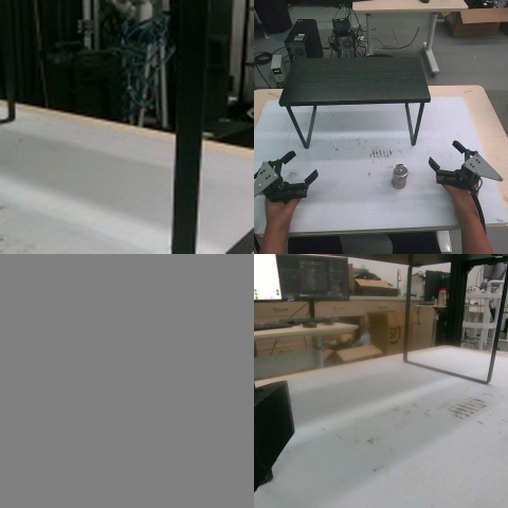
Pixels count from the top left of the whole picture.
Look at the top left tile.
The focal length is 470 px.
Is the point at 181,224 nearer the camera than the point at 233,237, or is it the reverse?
the point at 181,224

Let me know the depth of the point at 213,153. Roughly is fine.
45 cm

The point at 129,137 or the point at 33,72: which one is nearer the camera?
the point at 129,137

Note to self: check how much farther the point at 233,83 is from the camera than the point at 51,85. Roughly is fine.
144 cm

